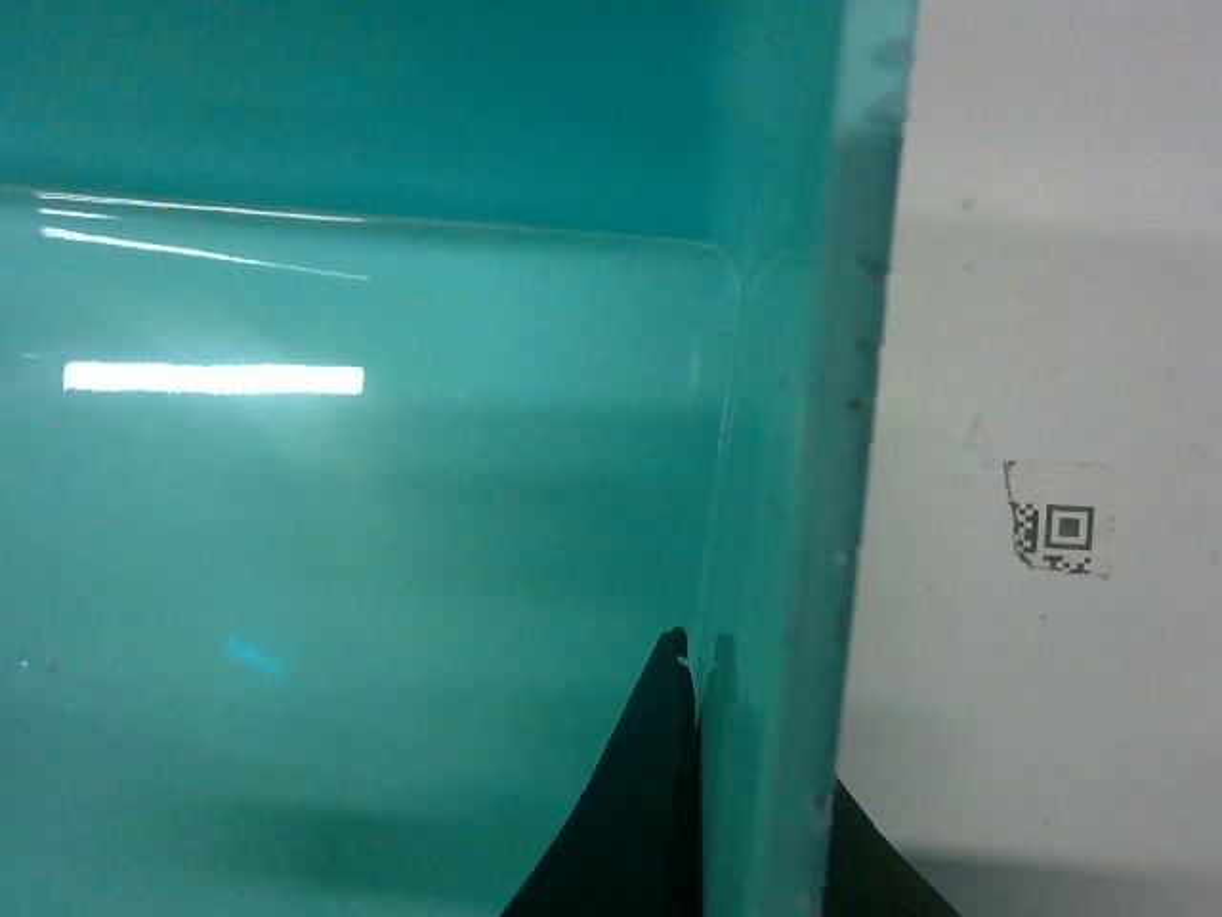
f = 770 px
Q1. The small QR sticker at [1058, 501] width? Reply in plain English.
A1. Best guess: 0.017 m.

